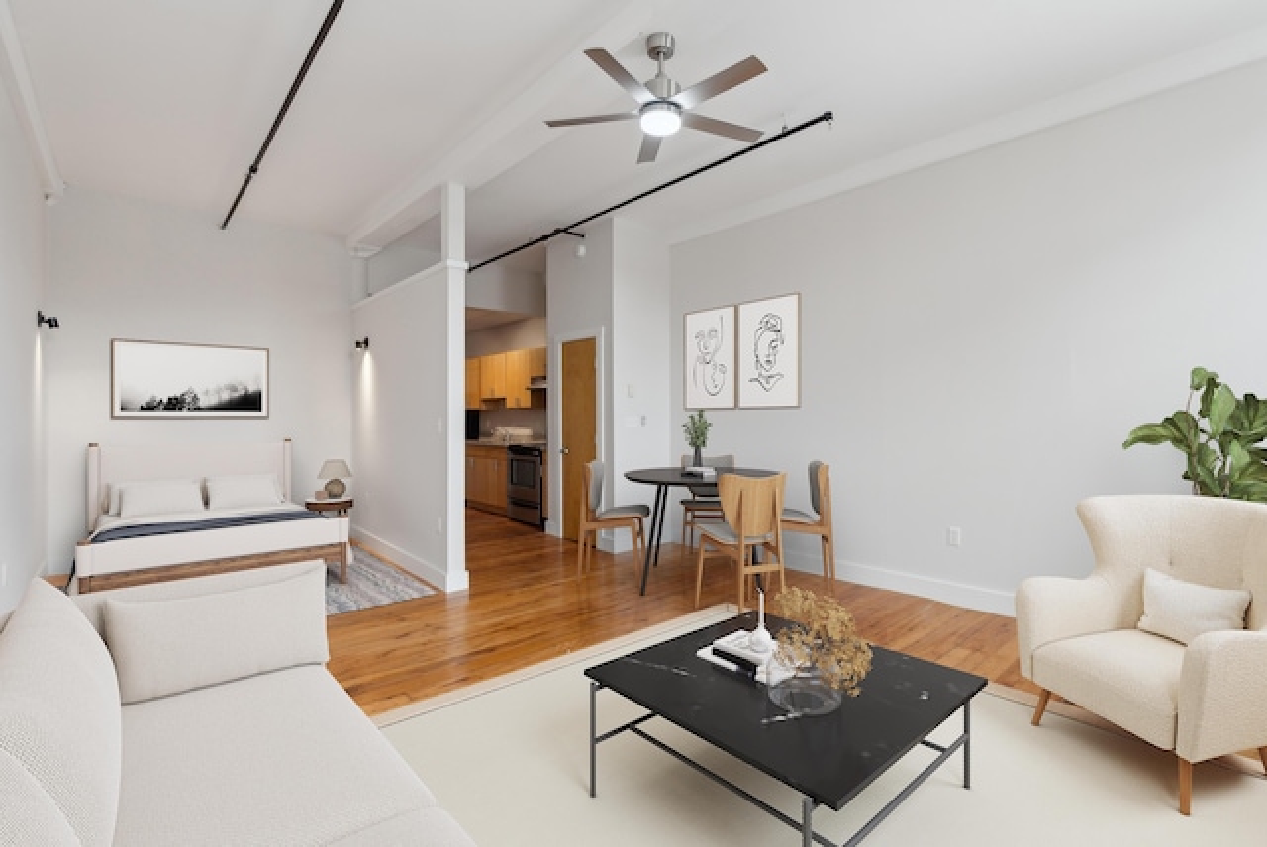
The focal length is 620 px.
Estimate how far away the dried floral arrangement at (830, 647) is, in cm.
185.7
